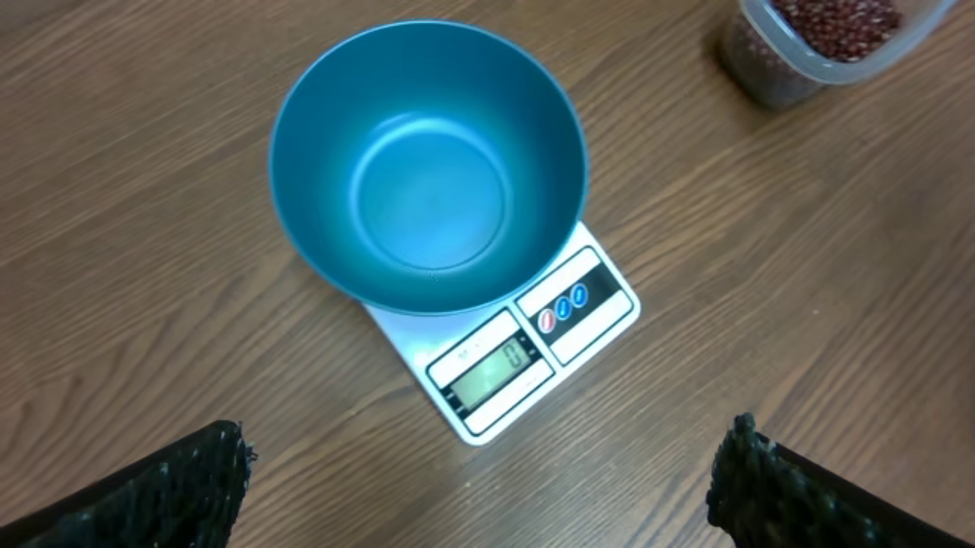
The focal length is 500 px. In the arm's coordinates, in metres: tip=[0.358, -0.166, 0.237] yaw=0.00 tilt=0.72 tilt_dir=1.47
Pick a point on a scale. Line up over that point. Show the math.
Scale: pixel (489, 356)
Where the gripper would land: (454, 419)
Gap right in the image ≈ 0.022 m
Gap up in the image ≈ 0.039 m
Image right, in the arm's axes = (cos(yaw), sin(yaw)) = (cos(0.00), sin(0.00)) = (1.000, 0.000)
Image up, in the arm's axes = (-sin(yaw), cos(yaw)) = (0.000, 1.000)
Move = gap right × image right + gap up × image up = 0.022 × (1.000, 0.000) + 0.039 × (0.000, 1.000) = (0.022, 0.039) m
Target = tip + move = (0.358, -0.166) + (0.022, 0.039) = (0.380, -0.127) m
Length of the move = √(0.022² + 0.039²) = 0.045 m
Lined up before moving (within 0.02 m)? 0.045 ≥ 0.02, so no
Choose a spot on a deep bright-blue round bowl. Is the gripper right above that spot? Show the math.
Deep bright-blue round bowl: pixel (428, 168)
Where the gripper would land: (454, 419)
Gap right in the image ≈ -0.021 m
Gap up in the image ≈ 0.160 m
Image right, in the arm's axes = (cos(yaw), sin(yaw)) = (cos(0.00), sin(0.00)) = (1.000, 0.000)
Image up, in the arm's axes = (-sin(yaw), cos(yaw)) = (0.000, 1.000)
Move = gap right × image right + gap up × image up = -0.021 × (1.000, 0.000) + 0.160 × (0.000, 1.000) = (-0.021, 0.160) m
Target = tip + move = (0.358, -0.166) + (-0.021, 0.160) = (0.337, -0.006) m
Length of the move = √((-0.021)² + 0.160²) = 0.161 m
Lined up (within 0.02 m)? 0.161 ≥ 0.02, so no
